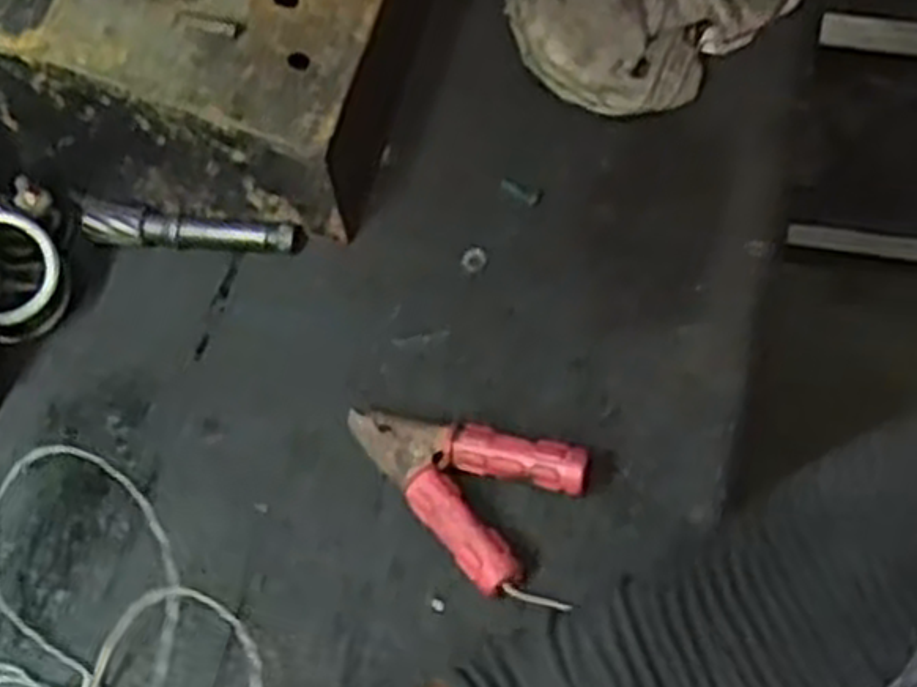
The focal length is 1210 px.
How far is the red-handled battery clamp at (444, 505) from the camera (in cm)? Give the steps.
Opposite edges: (348, 420), (591, 469)
Physical size ~ 12.0 cm
Apparent size = sqrt((591 - 348)**2 + (469 - 420)**2) = 248 px
Distance from the camera = focal length * physical size / apparent size = 1210 * 12.0 / 248 = 58.5 cm
